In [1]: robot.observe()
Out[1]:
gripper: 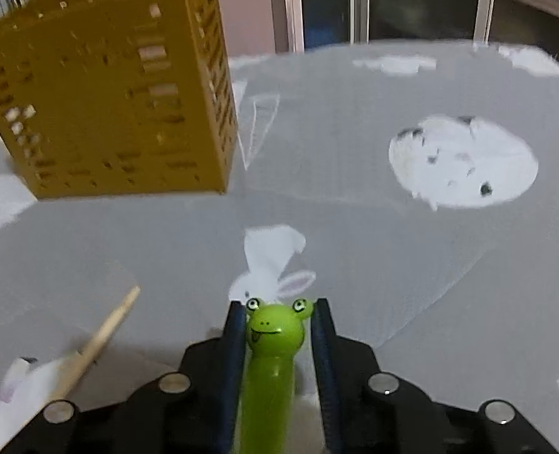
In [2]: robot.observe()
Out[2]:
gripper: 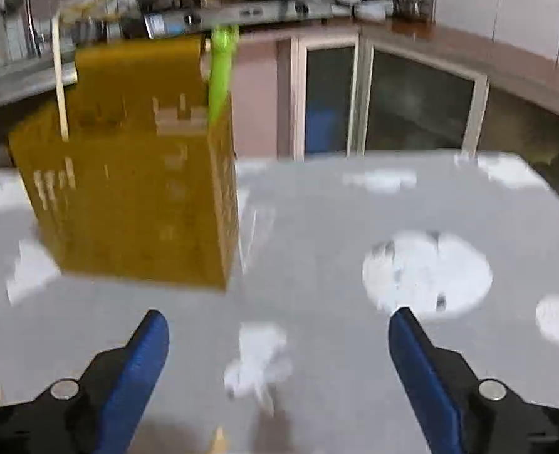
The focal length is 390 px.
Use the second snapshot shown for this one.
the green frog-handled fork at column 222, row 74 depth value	10 inches
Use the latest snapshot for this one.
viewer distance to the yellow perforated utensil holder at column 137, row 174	9 inches
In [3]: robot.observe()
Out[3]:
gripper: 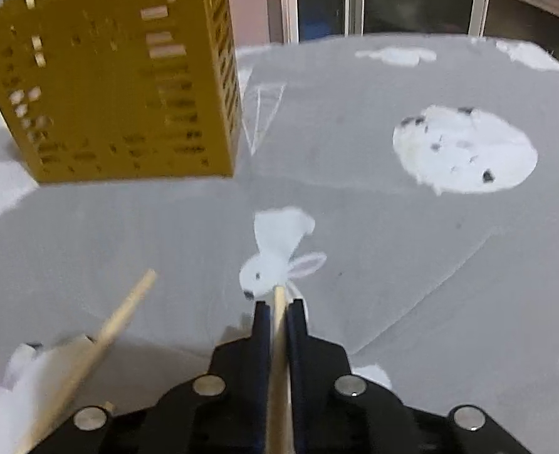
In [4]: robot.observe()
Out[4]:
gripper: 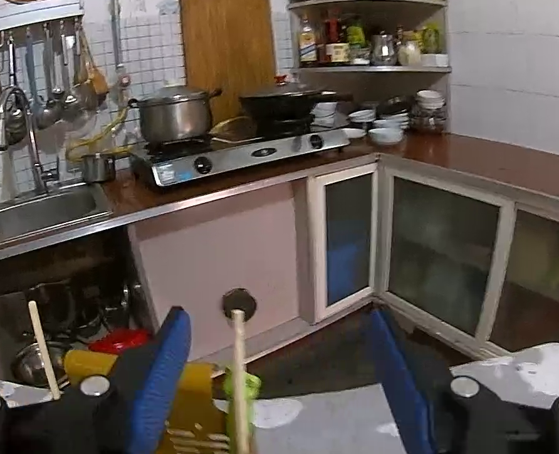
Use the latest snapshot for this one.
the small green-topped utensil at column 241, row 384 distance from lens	8 inches
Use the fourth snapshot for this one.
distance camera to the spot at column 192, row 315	47 inches
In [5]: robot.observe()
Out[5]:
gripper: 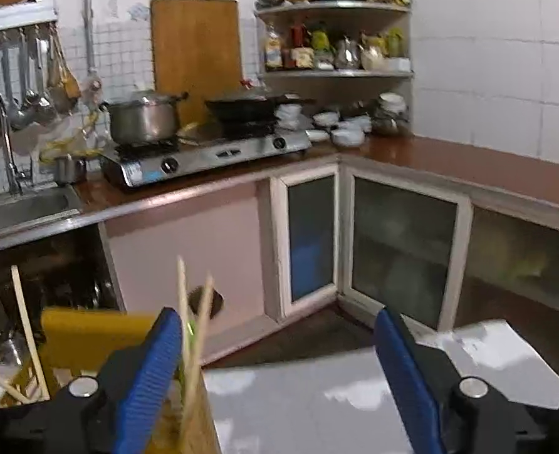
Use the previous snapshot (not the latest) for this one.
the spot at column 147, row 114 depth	45 inches
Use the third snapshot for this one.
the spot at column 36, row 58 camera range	7 inches
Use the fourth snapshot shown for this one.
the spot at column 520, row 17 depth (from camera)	47 inches
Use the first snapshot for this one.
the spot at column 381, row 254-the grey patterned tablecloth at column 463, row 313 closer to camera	the grey patterned tablecloth at column 463, row 313
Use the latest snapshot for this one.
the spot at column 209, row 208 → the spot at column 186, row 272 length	9 inches
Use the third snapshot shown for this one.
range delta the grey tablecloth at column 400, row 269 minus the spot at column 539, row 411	2 inches
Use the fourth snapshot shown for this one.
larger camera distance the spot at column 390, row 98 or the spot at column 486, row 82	the spot at column 390, row 98
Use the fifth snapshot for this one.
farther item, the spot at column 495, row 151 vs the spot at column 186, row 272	the spot at column 495, row 151
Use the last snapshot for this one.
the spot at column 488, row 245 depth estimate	43 inches
